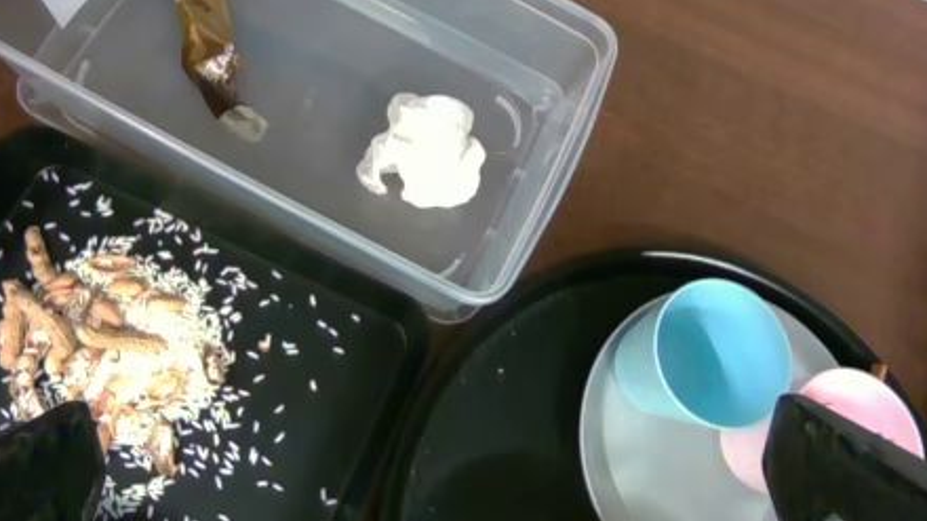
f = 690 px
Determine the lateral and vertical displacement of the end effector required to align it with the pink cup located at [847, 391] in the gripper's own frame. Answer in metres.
Go 0.217 m to the right and 0.180 m down.

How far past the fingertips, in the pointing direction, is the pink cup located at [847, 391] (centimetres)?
Roughly 20.7 cm.

